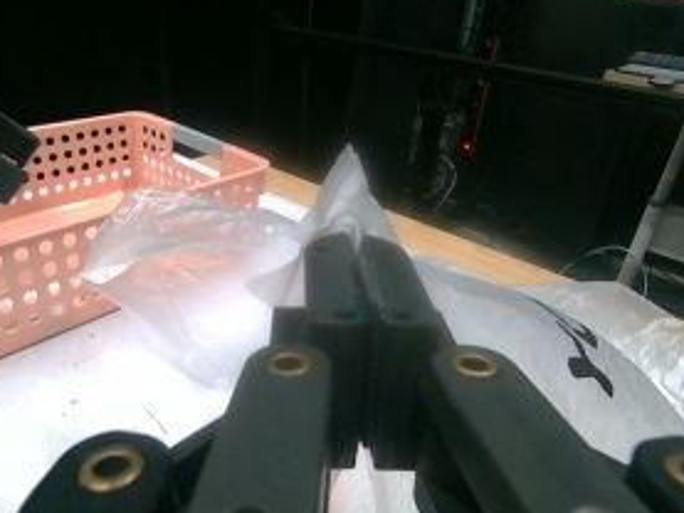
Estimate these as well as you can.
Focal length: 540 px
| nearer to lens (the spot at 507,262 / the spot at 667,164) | The spot at 507,262. |
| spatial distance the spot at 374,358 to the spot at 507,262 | 49 centimetres. |
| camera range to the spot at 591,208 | 177 centimetres. |
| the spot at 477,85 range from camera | 199 centimetres. |
